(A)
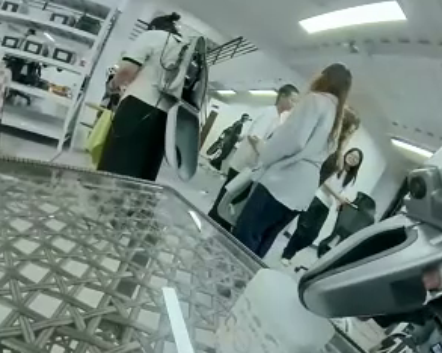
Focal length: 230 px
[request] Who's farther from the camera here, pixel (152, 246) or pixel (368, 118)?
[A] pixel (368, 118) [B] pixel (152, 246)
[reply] [A] pixel (368, 118)
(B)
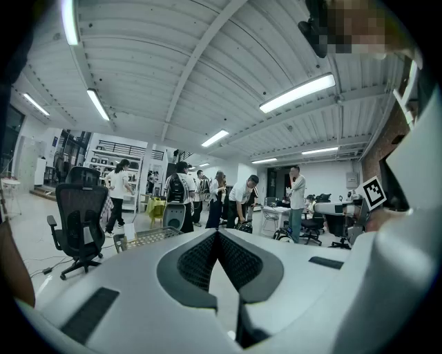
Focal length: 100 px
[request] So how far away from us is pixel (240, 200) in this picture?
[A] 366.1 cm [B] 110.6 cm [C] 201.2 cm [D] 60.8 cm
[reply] [C] 201.2 cm
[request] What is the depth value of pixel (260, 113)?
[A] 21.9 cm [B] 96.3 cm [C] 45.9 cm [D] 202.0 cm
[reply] [D] 202.0 cm
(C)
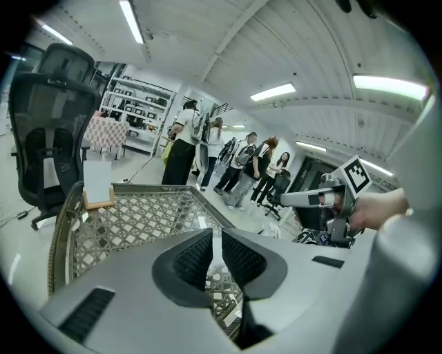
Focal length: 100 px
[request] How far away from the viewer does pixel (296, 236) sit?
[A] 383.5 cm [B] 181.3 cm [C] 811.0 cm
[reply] [B] 181.3 cm
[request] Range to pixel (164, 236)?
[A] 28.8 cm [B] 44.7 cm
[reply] [A] 28.8 cm
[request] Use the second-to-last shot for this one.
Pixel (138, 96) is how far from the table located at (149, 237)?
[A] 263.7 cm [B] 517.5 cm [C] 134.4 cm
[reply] [A] 263.7 cm
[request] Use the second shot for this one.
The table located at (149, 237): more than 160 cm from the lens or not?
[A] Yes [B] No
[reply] [B] No
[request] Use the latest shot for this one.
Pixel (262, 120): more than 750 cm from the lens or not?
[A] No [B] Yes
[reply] [A] No
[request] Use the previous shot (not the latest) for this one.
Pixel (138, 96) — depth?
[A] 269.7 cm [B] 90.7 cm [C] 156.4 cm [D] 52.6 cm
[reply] [C] 156.4 cm
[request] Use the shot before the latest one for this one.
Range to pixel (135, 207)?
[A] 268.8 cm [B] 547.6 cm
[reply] [A] 268.8 cm
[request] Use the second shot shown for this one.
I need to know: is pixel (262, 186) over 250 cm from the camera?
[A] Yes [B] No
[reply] [A] Yes
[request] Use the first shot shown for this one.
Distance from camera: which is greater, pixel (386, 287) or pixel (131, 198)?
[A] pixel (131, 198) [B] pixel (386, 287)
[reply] [A] pixel (131, 198)
